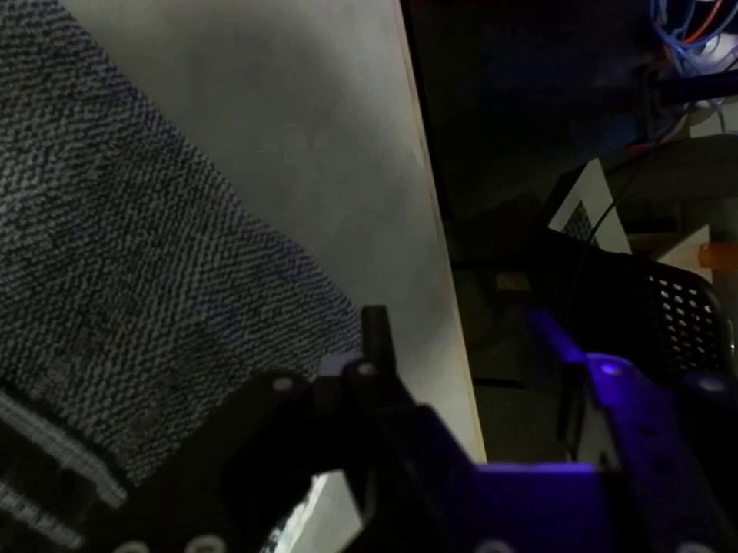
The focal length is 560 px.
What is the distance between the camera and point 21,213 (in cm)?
19.6

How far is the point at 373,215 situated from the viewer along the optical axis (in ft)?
1.07

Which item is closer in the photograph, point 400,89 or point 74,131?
point 74,131

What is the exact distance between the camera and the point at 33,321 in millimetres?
198

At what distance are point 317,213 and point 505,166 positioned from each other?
0.24 meters

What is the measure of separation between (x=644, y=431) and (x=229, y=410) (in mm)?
75

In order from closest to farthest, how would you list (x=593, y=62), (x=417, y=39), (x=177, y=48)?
(x=177, y=48)
(x=417, y=39)
(x=593, y=62)

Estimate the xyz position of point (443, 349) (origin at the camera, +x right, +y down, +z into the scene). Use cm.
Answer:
(5.0, 4.8, 37.6)

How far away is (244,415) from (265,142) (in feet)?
0.63

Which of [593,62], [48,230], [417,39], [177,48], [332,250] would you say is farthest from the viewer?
[593,62]

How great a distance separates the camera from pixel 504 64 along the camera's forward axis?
466 millimetres

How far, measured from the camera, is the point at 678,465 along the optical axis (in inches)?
3.51

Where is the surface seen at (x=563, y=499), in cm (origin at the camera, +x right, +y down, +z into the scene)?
(3.1, 3.5, 9.0)

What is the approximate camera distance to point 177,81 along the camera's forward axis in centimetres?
24.2

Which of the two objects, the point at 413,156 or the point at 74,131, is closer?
the point at 74,131

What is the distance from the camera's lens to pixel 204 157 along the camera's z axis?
0.24m

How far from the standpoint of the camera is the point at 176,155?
0.23 m

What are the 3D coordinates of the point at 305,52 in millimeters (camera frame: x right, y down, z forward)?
(-32, -114, 286)

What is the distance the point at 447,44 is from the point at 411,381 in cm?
24.2

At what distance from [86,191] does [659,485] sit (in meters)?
0.20

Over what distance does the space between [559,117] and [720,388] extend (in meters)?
0.46

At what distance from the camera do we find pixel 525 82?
490mm

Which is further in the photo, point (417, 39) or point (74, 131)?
point (417, 39)
